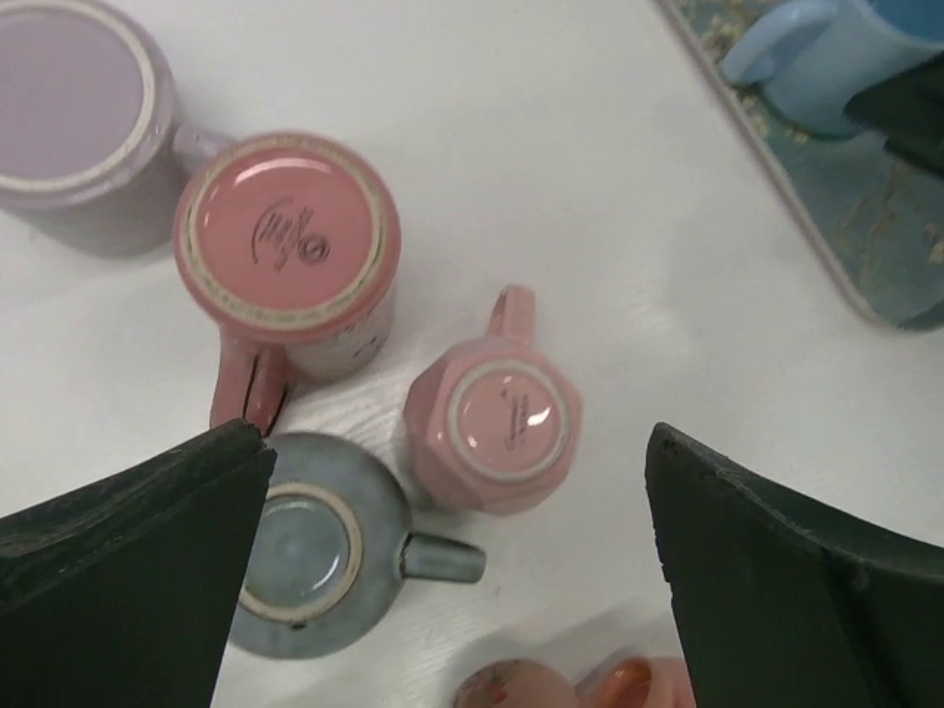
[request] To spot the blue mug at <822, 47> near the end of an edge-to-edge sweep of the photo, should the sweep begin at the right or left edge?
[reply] left
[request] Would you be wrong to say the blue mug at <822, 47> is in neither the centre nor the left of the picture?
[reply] no
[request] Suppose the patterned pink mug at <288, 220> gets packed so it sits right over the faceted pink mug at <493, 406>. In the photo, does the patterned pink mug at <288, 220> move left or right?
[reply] right
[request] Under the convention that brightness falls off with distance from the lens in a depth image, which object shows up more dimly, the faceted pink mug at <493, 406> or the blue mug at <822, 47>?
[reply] the blue mug
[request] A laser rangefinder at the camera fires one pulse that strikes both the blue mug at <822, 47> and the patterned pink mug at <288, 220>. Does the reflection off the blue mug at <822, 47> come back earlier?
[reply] no
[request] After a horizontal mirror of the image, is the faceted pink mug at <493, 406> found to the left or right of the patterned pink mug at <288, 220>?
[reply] left
